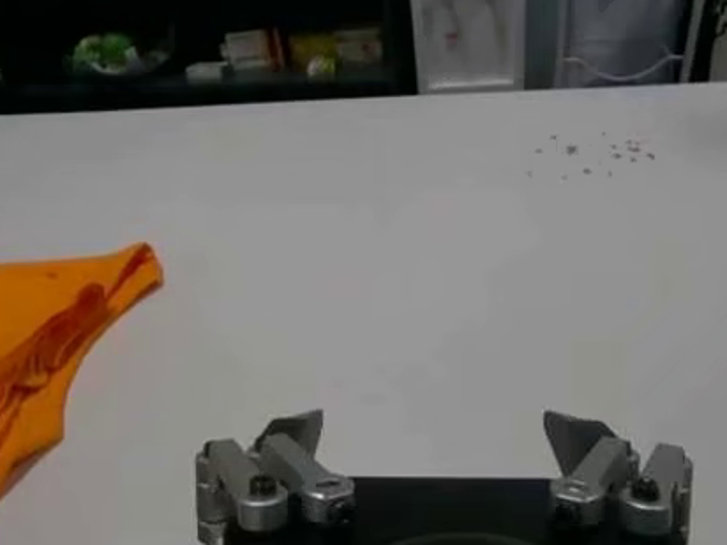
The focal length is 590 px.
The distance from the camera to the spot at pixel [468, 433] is 299 mm.
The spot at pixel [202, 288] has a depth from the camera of 439 mm.
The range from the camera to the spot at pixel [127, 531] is 286 mm.
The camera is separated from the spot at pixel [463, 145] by 568 mm.
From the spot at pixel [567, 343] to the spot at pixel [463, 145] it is 284 mm.
